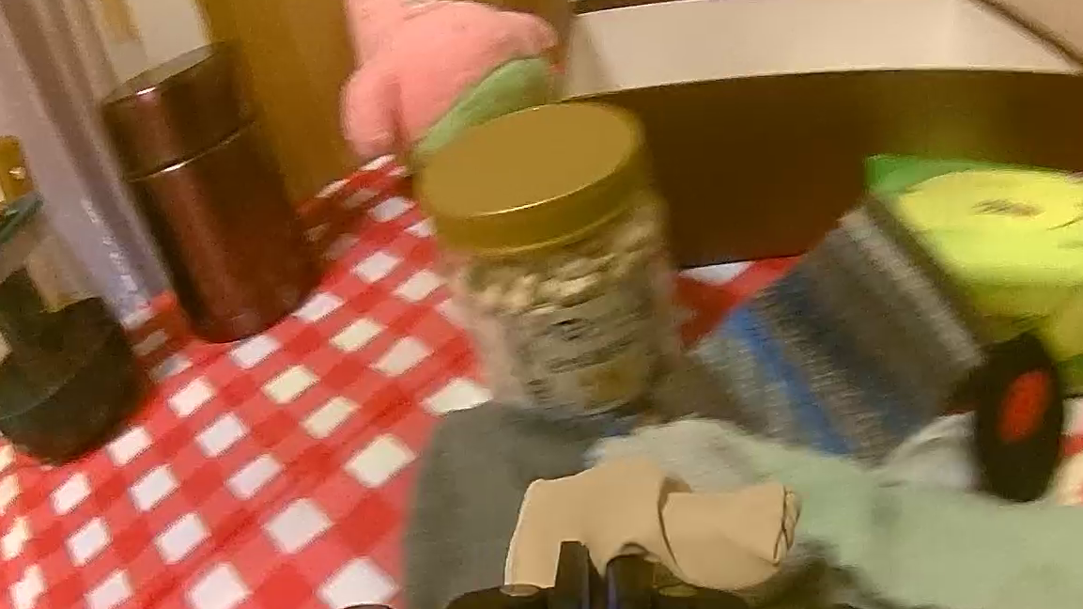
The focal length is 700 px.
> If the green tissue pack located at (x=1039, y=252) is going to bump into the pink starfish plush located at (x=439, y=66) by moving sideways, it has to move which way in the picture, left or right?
Left.
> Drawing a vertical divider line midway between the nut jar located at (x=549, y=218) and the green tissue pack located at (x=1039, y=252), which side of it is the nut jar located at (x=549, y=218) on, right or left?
Left.
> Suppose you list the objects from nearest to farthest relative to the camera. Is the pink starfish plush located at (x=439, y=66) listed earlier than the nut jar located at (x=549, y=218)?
No.
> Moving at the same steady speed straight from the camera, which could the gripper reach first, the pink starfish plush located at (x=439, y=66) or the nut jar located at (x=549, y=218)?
The nut jar.
